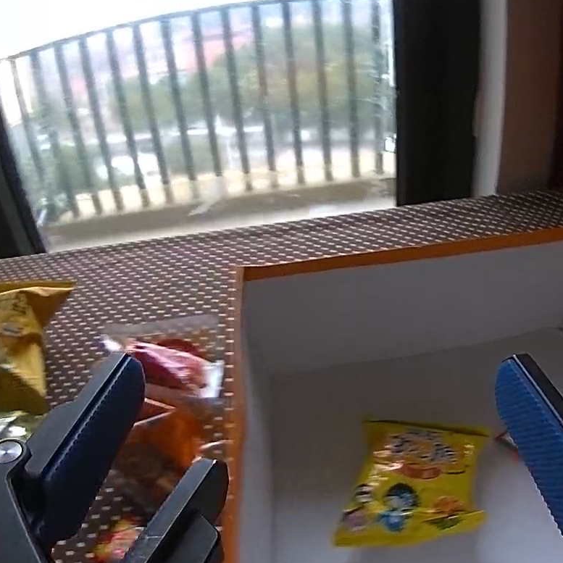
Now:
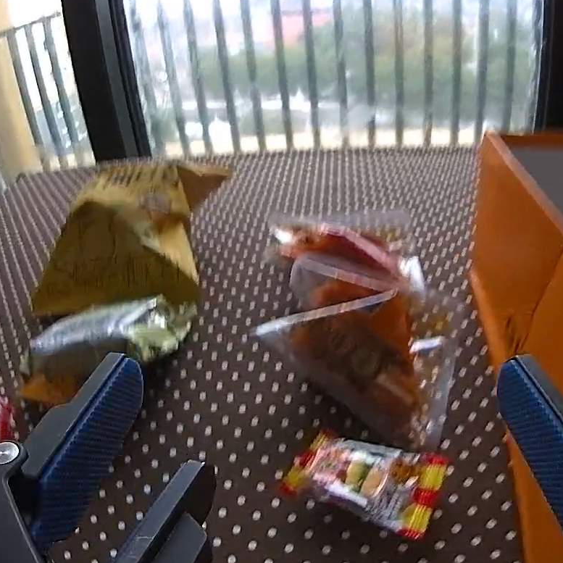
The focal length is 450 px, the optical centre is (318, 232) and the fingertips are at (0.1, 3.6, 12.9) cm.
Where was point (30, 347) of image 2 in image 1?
out of view
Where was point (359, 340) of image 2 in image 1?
[145, 450]
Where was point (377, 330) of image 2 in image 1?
[158, 442]
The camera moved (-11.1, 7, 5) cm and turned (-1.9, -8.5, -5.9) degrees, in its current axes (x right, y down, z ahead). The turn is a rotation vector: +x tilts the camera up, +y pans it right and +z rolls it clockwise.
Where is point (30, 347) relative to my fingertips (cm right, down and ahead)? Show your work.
In image 1: out of view, so can't triangulate
Depth ≈ 21.4 cm
Right of the camera ≈ -16.6 cm
Down from the camera ≈ 6.6 cm
From the fingertips = (right, down, depth) - fingertips = (-16.6, 6.6, 21.4) - (0.1, 3.6, 12.9) = (-16.7, 3.0, 8.5) cm
Is that point where the fingertips would close? no
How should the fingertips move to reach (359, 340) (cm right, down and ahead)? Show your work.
In image 1: (145, 450)
Lens distortion: too large to triangulate
Depth ≈ 22.8 cm
Right of the camera = (x - centre x) * depth / focal length = (359 - 318) * 22.8 / 450 = 2.1 cm
Down from the camera = (y - centre y) * depth / focal length = (340 - 232) * 22.8 / 450 = 5.5 cm
From the fingertips = (right, down, depth) - fingertips = (2.1, 5.5, 22.8) - (0.1, 3.6, 12.9) = (2.0, 1.9, 9.9) cm
Is that point where the fingertips would close? no
